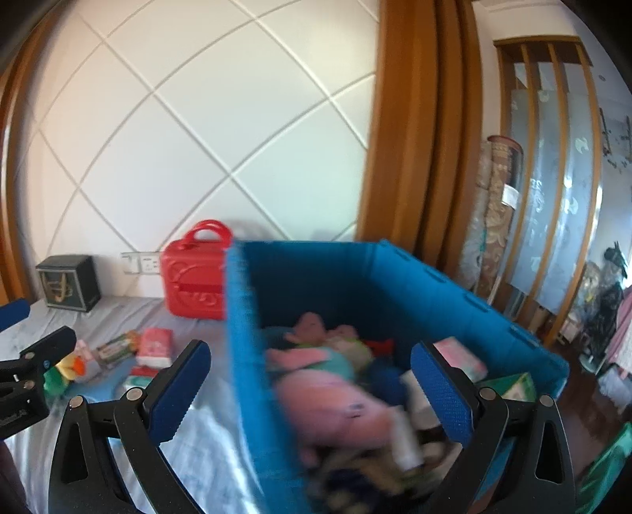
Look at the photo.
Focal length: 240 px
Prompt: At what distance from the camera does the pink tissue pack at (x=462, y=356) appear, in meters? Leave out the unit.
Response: 0.270

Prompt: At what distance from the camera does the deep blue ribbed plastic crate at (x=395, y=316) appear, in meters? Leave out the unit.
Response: 0.558

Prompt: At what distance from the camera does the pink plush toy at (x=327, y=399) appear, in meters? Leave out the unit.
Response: 0.189

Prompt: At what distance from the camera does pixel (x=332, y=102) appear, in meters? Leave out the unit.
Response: 0.675

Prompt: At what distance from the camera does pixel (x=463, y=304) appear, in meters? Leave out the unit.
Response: 0.383

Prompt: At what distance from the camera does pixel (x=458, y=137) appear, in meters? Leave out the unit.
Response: 0.674

